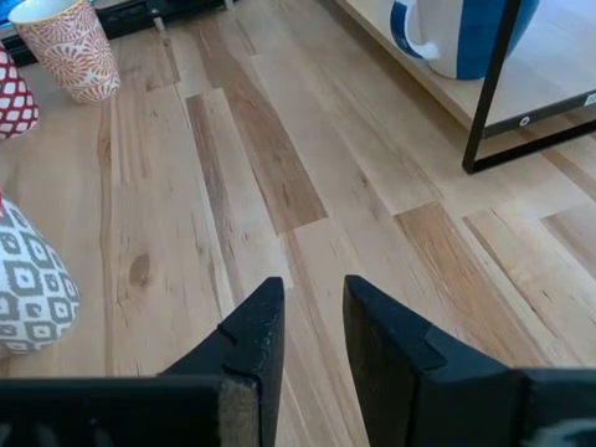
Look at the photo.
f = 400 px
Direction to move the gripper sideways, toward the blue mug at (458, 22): right.
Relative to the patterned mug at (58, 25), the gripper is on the right.
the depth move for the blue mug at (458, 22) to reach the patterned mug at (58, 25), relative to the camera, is farther
